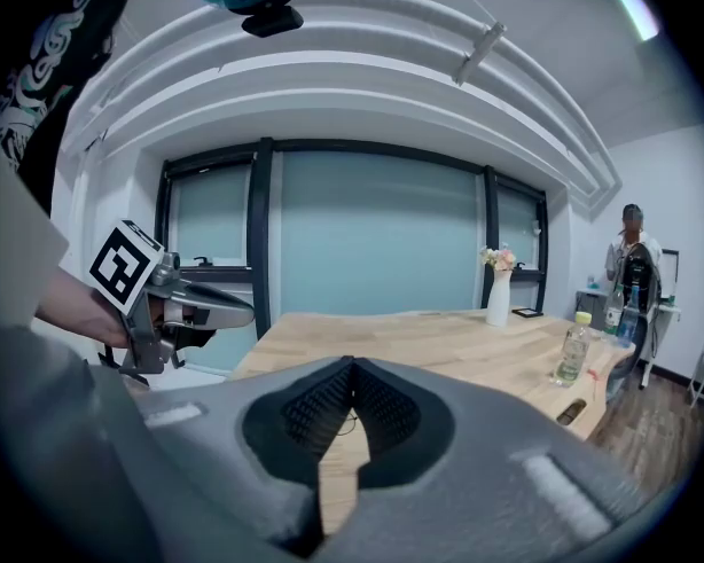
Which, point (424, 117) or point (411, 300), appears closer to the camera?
point (424, 117)

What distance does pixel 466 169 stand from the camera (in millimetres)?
1040

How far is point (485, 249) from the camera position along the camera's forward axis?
0.637 meters

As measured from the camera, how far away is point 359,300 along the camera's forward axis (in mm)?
1127

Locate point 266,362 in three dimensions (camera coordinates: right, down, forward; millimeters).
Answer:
(-219, 212, 401)

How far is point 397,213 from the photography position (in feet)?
3.498

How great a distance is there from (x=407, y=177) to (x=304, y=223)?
758 mm

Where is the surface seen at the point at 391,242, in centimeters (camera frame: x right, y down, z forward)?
(25.8, -25.3, 109.3)

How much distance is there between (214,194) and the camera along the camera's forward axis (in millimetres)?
886

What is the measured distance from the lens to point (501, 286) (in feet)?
1.986

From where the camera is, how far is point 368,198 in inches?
40.36

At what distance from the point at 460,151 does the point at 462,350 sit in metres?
1.270

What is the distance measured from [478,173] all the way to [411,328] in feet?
4.551

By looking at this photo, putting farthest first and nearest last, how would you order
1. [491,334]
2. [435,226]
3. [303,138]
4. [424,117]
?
1. [435,226]
2. [303,138]
3. [424,117]
4. [491,334]

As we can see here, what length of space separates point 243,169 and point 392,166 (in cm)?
98.7

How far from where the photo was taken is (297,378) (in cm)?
7.9

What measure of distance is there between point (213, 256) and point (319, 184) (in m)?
0.838

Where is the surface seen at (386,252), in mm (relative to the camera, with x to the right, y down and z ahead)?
(227, -186, 1100)

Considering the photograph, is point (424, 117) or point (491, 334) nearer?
point (491, 334)

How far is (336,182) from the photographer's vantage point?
0.981 metres

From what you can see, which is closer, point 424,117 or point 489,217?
point 424,117

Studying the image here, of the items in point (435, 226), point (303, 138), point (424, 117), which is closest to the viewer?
point (424, 117)

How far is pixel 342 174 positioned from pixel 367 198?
0.732 ft
